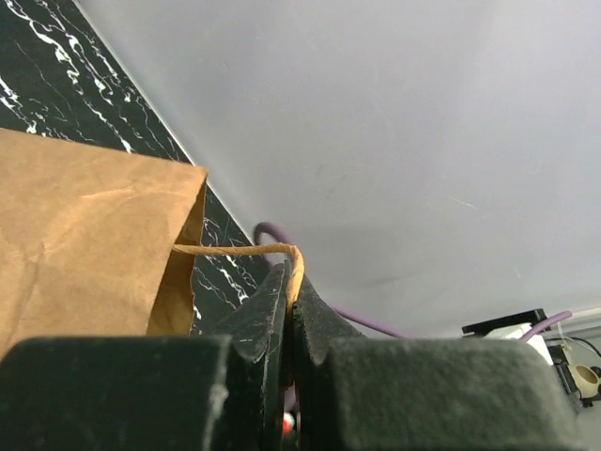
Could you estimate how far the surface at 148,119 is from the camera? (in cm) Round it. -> Estimated at 64 centimeters.
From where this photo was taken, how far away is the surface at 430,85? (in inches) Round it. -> Approximately 22 inches.
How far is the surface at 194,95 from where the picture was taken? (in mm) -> About 679 millimeters from the camera.
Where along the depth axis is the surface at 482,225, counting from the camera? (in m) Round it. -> The depth is 0.66 meters.
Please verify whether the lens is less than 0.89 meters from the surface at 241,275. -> Yes
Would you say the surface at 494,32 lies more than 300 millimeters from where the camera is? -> Yes
